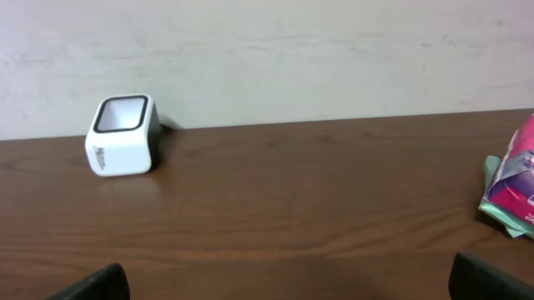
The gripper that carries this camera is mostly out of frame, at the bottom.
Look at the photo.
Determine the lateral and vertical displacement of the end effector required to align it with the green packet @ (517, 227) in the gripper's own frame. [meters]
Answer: right 0.234 and down 0.111
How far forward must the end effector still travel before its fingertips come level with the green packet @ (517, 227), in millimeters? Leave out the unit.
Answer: 194
